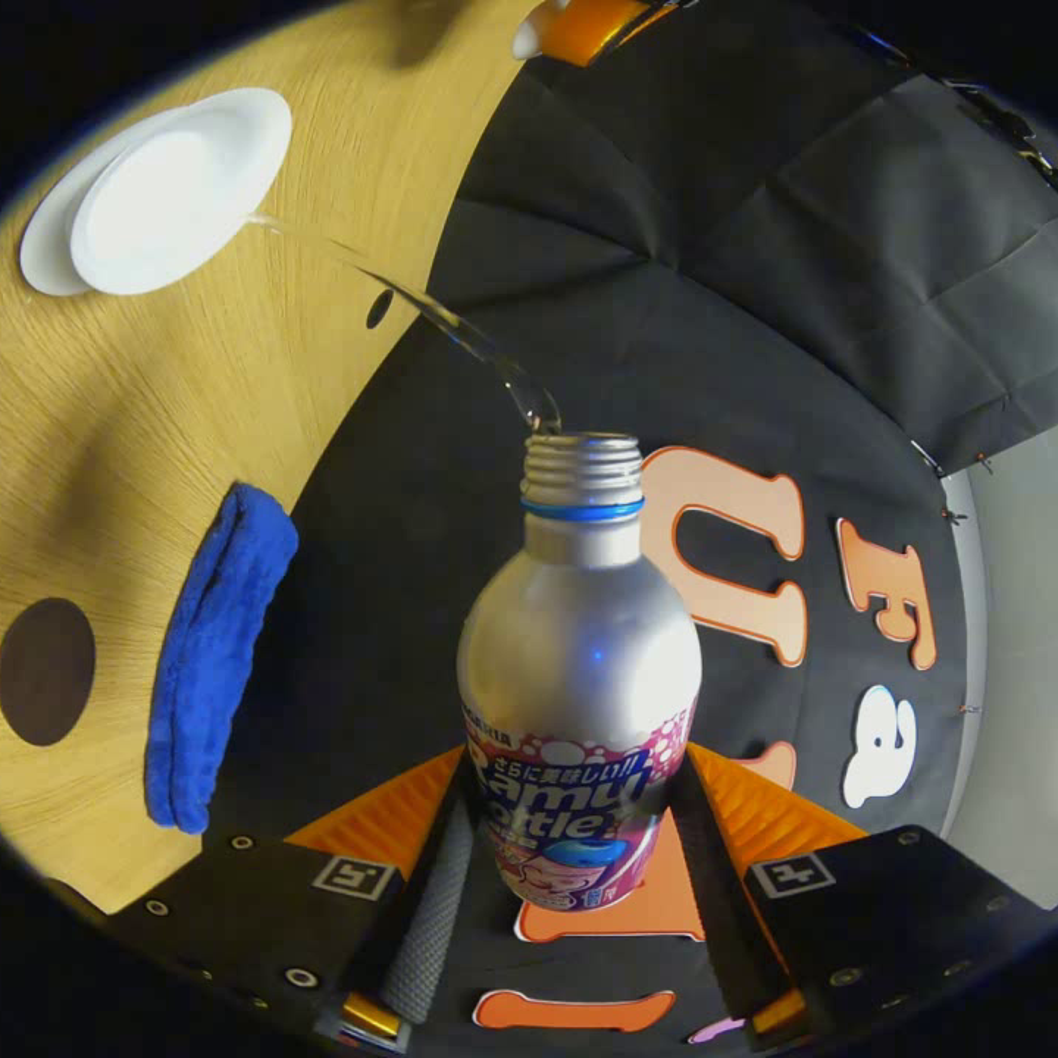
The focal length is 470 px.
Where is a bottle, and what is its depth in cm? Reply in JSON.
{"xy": [575, 659], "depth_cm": 9.2}
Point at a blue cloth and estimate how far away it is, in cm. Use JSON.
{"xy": [249, 545], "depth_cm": 31.8}
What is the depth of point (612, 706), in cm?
9.1
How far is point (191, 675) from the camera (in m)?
0.27
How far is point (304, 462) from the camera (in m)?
0.48
